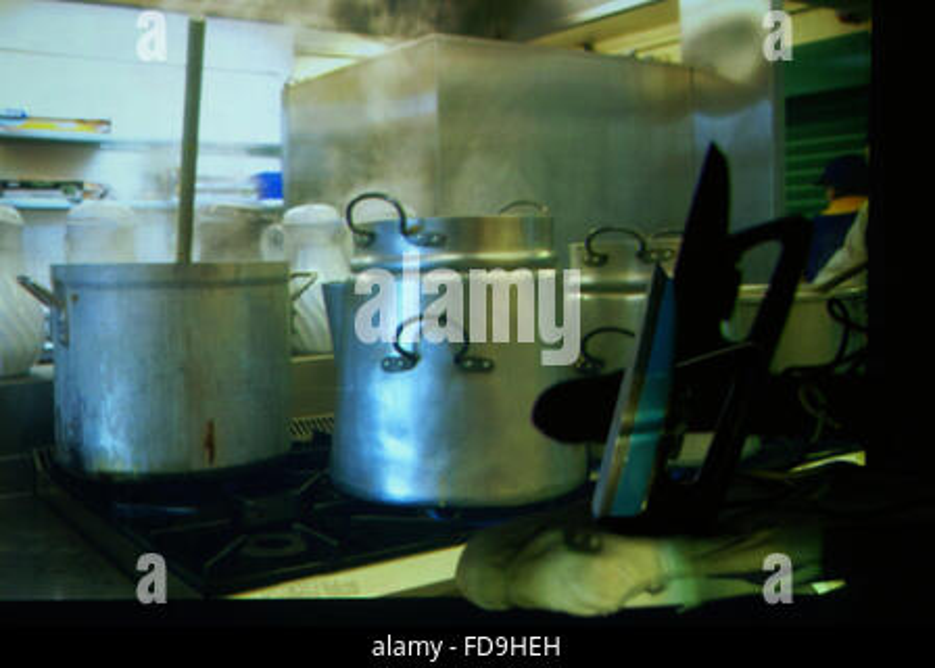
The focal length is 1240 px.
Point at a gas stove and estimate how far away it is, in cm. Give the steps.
Pixel: (266, 529)
Opposite edges: (40, 495), (566, 499)
Apparent span = √((566 − 40)² + (499 − 495)²) = 526 px
True span ≈ 78.7 cm
Depth = focal length × true span / apparent span = 1240 × 78.7 / 526 = 185.5 cm
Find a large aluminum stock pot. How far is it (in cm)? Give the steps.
Pixel: (453, 376)
Opposite edges: (445, 218), (453, 506)
Apparent span = √((453 − 445)² + (506 − 218)²) = 288 px
True span ≈ 43.0 cm
Depth = focal length × true span / apparent span = 1240 × 43.0 / 288 = 185.1 cm
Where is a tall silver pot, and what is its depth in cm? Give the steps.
Pixel: (170, 366)
Opposite edges: (55, 372), (289, 358)
Apparent span = √((289 − 55)² + (372 − 358)²) = 234 px
True span ≈ 37.1 cm
Depth = focal length × true span / apparent span = 1240 × 37.1 / 234 = 196.6 cm
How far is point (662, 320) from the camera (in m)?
1.422
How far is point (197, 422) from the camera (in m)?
1.956
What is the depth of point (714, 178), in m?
1.423
